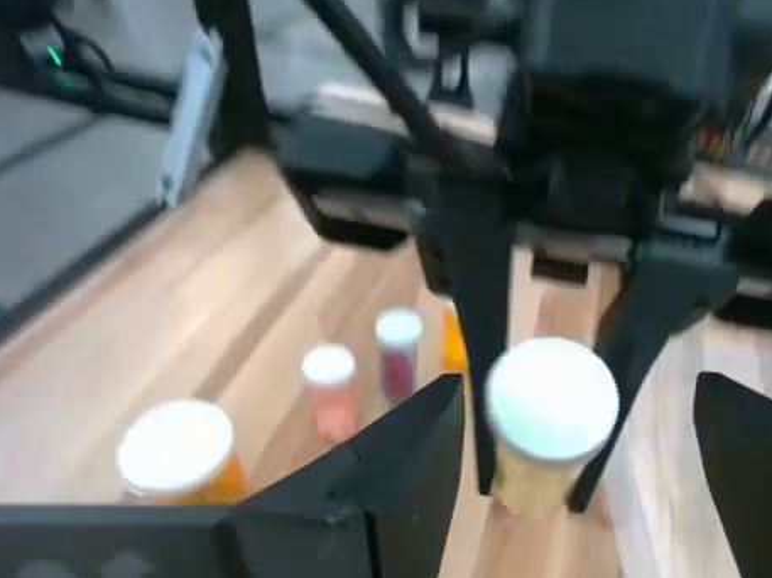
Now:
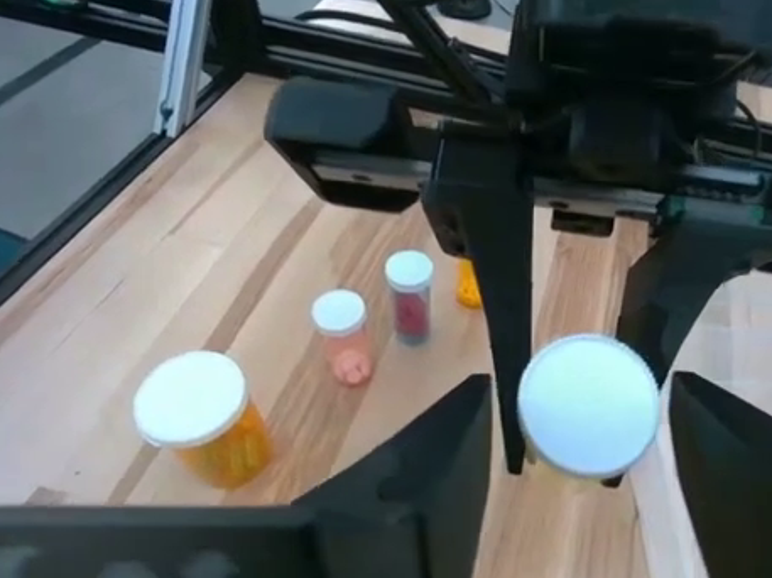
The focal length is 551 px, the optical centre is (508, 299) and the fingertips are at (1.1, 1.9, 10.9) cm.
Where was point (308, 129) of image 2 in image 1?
[316, 160]
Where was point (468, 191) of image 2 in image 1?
[456, 227]
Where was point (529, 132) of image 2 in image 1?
[513, 180]
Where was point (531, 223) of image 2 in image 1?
[509, 259]
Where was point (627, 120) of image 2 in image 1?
[600, 168]
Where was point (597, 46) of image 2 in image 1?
[575, 104]
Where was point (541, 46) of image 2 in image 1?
[527, 95]
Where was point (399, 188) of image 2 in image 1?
[393, 228]
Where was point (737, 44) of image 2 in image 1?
[689, 97]
